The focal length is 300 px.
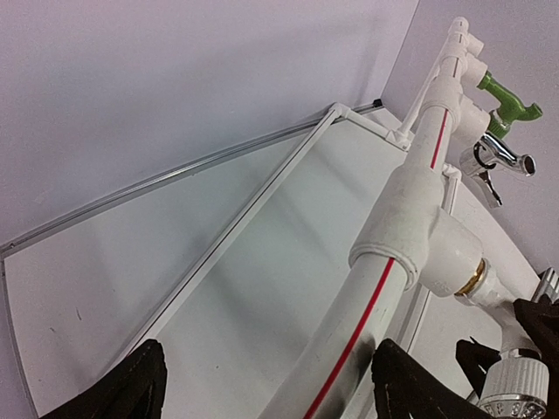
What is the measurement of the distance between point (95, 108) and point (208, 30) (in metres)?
0.236

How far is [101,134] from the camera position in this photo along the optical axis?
481 millimetres

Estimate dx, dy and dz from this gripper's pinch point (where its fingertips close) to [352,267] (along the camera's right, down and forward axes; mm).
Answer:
(36, -23, 35)

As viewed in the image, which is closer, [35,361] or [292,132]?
[35,361]

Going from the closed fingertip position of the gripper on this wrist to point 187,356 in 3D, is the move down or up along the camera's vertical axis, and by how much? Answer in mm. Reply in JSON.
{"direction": "down", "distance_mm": 192}

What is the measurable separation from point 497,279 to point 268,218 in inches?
19.01

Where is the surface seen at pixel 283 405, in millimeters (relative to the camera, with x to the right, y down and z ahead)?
(4, 71, 89)

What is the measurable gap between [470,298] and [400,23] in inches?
32.12

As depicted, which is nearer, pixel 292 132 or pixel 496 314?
pixel 496 314

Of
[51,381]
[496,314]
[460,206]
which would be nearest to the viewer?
[496,314]

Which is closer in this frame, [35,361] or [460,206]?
[35,361]

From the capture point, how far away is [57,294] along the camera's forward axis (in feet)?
1.455

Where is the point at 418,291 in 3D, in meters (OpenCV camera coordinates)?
(0.294, 0.173, 0.531)

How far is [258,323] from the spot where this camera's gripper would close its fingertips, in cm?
40.8

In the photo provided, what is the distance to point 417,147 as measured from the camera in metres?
0.171

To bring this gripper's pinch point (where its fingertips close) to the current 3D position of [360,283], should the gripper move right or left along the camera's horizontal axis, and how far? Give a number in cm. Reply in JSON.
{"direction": "right", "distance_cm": 3.6}

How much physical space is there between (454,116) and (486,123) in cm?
3.7

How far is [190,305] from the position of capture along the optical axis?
47.5 cm

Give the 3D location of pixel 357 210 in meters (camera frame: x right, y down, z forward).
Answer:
(0.186, 0.014, 0.629)

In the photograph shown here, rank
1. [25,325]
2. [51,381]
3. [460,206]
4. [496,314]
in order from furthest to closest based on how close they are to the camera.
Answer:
[460,206] → [25,325] → [51,381] → [496,314]

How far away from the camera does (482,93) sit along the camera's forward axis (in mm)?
603

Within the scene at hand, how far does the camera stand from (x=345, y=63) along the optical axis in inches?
27.62

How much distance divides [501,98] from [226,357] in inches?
21.62

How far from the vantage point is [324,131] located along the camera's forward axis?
74.8cm

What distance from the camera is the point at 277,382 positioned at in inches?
16.50

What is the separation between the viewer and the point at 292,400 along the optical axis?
89 millimetres

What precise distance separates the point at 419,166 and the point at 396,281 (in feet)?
0.240
